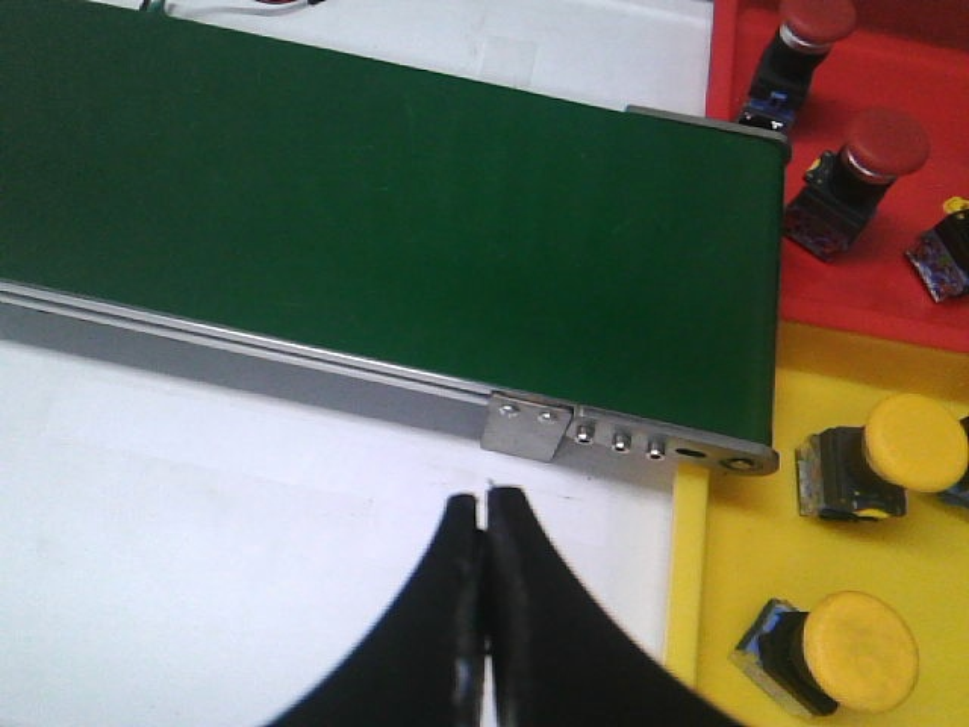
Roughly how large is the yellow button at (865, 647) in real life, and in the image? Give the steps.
Real size ≈ 3.7 cm
Edge pixels: (823, 690), (898, 615)
Apparent size = √((898 - 823)² + (690 - 615)²) = 106 px
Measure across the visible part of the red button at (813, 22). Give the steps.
Real size ≈ 3.4 cm
Edge pixels: (783, 22), (854, 22)
Apparent size = 854 - 783 = 71 px
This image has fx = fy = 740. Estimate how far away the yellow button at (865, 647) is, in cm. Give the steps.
Depth = focal length · real size / apparent size = 740 · 3.7 / 106 = 25.8 cm
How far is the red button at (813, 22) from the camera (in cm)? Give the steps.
Depth = focal length · real size / apparent size = 740 · 3.4 / 71 = 35.4 cm
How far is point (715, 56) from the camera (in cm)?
42.2
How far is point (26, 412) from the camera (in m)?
0.34
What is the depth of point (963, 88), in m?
0.46
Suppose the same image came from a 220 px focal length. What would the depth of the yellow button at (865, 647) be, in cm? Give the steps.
Depth = focal length · real size / apparent size = 220 · 3.7 / 106 = 7.7 cm
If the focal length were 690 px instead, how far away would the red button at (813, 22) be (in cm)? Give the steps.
Depth = focal length · real size / apparent size = 690 · 3.4 / 71 = 33.0 cm
